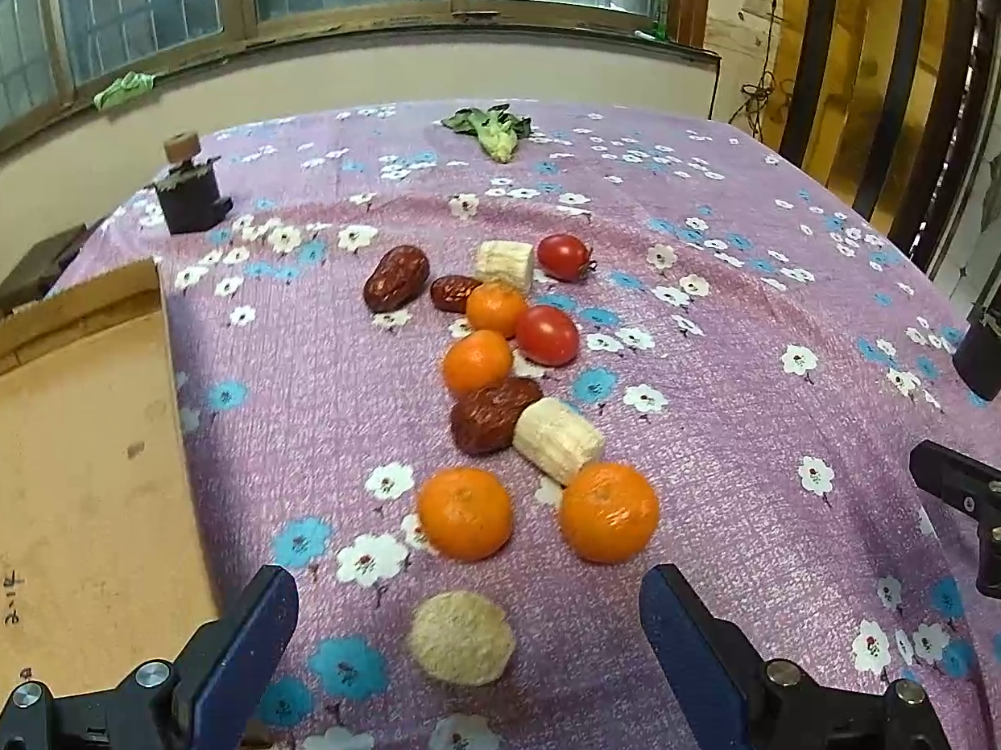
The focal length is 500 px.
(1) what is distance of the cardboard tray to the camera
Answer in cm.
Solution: About 18.9 centimetres.
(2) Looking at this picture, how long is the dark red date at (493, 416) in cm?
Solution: Roughly 3.8 centimetres.
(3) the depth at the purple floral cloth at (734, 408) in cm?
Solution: About 22.9 centimetres from the camera.
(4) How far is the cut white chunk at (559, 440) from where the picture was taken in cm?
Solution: It's about 18.8 centimetres away.
